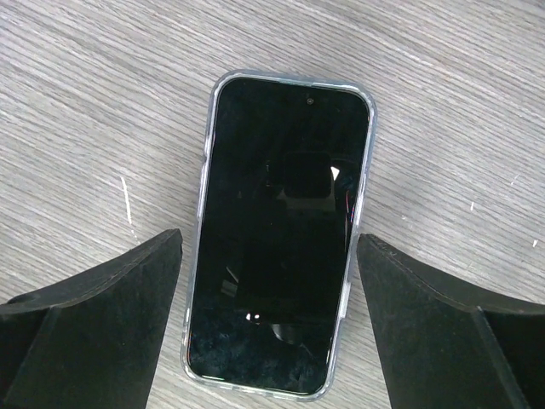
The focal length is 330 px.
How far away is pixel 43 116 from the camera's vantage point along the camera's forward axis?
0.166 metres

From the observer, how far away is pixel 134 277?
4.01 inches

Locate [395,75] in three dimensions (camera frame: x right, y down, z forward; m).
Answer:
(0.057, -0.060, 0.155)

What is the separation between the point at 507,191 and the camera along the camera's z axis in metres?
0.156

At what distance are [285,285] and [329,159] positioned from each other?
6.2 cm

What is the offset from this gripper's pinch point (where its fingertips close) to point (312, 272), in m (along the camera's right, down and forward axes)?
(0.021, 0.014, 0.007)

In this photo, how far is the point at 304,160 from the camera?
0.153 meters

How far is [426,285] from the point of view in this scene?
0.286 ft

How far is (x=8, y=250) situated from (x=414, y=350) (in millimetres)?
196

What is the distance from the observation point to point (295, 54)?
157 mm

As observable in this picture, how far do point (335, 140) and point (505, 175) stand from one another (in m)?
0.083

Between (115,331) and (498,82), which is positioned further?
(498,82)

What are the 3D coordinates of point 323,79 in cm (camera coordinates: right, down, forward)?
(2.3, -5.7, 15.3)

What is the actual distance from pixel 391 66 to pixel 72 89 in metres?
0.155

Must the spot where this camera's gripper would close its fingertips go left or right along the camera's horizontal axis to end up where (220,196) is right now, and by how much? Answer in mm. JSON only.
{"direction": "left", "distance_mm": 22}

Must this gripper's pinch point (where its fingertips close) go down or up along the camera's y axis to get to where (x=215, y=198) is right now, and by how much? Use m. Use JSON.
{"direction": "up", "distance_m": 0.020}

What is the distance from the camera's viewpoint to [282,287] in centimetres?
15.8

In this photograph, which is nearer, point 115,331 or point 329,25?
point 115,331

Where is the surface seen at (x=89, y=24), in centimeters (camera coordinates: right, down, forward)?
(-9.0, -8.8, 16.1)

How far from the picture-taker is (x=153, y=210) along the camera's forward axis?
166mm

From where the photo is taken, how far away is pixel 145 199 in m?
0.166

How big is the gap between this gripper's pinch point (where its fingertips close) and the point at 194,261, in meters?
0.038

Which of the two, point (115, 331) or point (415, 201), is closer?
point (115, 331)

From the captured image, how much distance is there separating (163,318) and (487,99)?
0.564ft
